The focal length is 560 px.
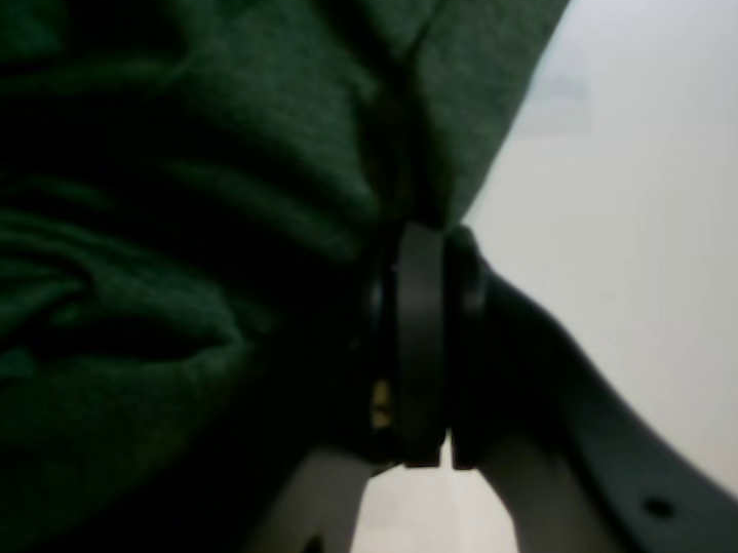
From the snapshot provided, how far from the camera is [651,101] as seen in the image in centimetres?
15.2

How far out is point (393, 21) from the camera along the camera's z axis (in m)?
0.118

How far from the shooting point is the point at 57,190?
0.380 feet

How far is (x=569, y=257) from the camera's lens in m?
0.153

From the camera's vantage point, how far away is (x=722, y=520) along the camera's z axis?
51 millimetres

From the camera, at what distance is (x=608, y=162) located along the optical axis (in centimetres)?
15.2

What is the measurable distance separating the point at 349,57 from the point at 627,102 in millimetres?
82

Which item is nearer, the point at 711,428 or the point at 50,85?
the point at 50,85

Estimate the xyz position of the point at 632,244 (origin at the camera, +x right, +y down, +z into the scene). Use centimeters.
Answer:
(7.7, -0.9, 15.7)

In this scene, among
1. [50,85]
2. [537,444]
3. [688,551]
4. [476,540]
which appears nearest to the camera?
[688,551]

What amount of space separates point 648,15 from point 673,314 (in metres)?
0.086

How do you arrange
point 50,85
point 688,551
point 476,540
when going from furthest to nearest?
point 476,540, point 50,85, point 688,551

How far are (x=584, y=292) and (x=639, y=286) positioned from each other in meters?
0.019

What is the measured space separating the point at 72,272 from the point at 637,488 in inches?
4.20

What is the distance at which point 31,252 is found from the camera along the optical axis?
0.375ft

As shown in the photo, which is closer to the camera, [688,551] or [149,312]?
[688,551]

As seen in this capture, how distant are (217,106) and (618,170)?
0.351 feet

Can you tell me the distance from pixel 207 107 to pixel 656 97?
0.393 feet

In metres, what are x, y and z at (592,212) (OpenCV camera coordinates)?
(0.063, -0.018, 0.153)

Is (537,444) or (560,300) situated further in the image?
(560,300)

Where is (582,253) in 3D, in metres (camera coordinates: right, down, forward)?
(0.061, -0.006, 0.154)

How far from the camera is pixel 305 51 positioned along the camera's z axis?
118mm

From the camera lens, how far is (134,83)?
0.111m
